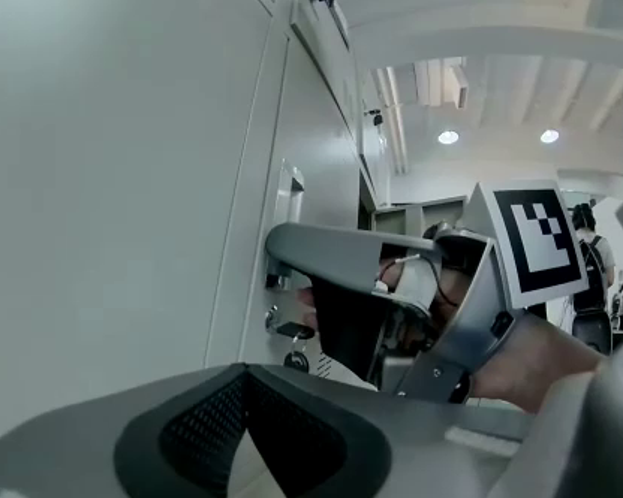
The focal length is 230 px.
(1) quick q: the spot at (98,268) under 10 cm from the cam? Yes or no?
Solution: Yes.
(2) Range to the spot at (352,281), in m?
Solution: 0.13
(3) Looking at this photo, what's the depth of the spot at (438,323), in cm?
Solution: 13
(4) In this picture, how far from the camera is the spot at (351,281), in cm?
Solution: 13
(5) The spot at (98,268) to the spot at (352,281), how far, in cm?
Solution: 12
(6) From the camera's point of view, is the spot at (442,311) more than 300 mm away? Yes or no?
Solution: No.
